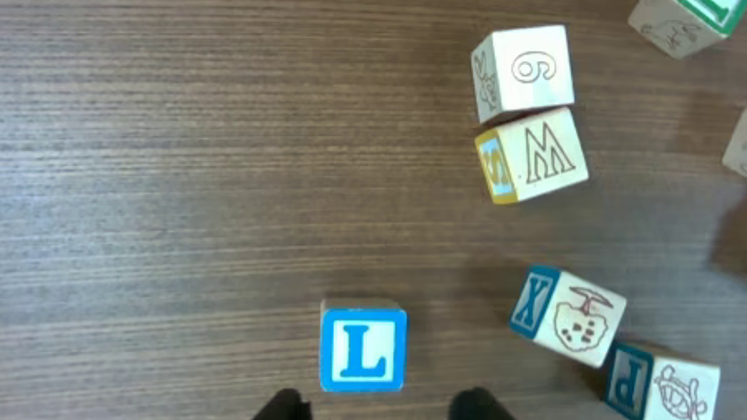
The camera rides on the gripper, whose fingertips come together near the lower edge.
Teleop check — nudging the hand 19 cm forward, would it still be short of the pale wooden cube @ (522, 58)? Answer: nope
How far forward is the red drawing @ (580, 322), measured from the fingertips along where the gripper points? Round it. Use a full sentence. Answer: The approach depth from the fingertips to the red drawing @ (580, 322) is about 10 cm.
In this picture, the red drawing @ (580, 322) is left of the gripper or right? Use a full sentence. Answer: To center on the red drawing @ (580, 322), the arm must translate right.
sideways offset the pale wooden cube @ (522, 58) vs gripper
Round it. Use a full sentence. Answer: The lateral move that lines the hand up with the pale wooden cube @ (522, 58) is 5 cm right.
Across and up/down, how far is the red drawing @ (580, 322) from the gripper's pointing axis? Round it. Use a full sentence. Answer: The sideways and vertical offset from the gripper's axis to the red drawing @ (580, 322) is 7 cm right and 5 cm down.
